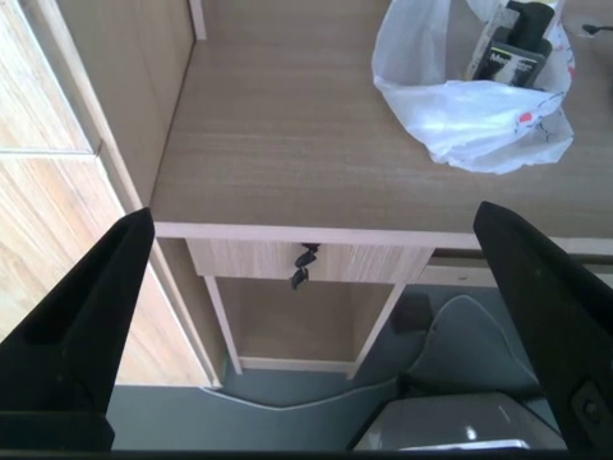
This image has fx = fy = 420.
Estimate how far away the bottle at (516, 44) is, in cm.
43.4
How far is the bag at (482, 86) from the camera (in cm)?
46.6
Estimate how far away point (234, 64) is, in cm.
59.2
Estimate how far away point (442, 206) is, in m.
0.458
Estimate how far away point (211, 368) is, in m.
0.923
